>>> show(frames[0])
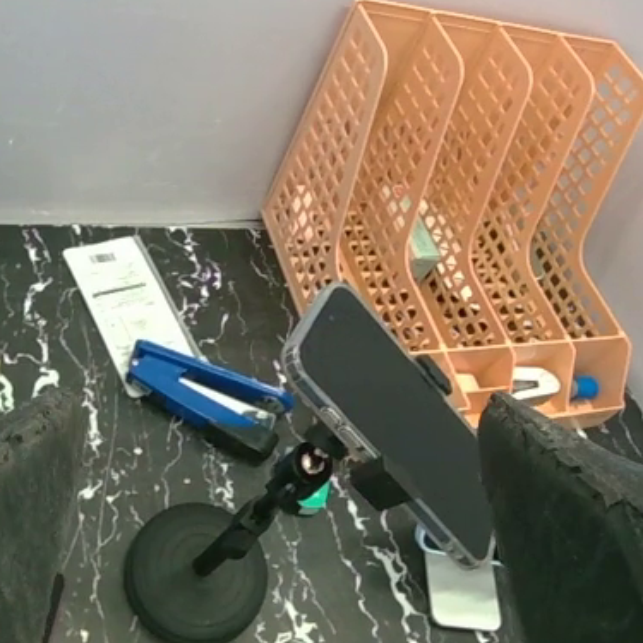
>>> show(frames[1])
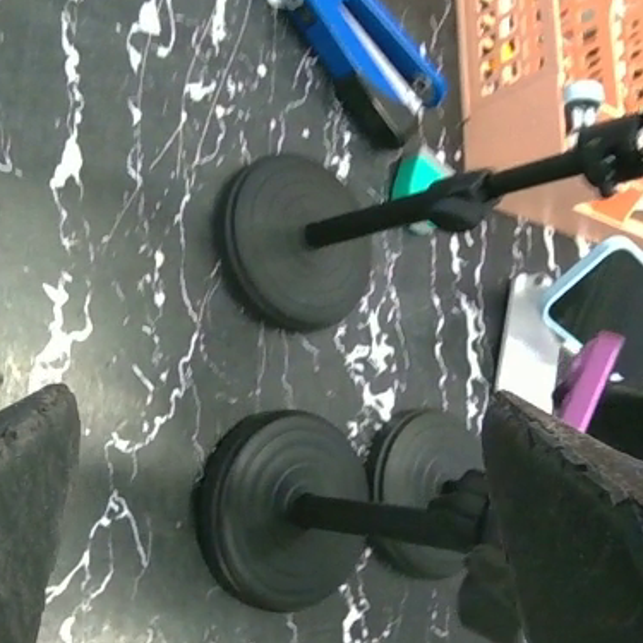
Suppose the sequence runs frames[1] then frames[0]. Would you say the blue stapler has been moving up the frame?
no
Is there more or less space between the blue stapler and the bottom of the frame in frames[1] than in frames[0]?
more
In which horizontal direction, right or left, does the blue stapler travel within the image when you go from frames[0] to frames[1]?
right
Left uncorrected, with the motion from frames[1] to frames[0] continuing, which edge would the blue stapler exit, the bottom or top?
bottom
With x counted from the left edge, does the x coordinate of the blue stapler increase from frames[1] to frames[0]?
no
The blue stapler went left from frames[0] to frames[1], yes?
no
